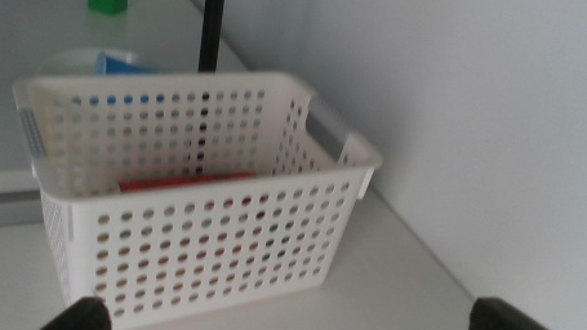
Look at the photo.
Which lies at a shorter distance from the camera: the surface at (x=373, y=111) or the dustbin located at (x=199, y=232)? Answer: the dustbin located at (x=199, y=232)
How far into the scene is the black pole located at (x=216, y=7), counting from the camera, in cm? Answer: 57.0 cm
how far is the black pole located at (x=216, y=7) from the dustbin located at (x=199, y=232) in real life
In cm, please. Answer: 24.5 cm
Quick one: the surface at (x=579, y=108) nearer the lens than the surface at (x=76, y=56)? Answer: yep
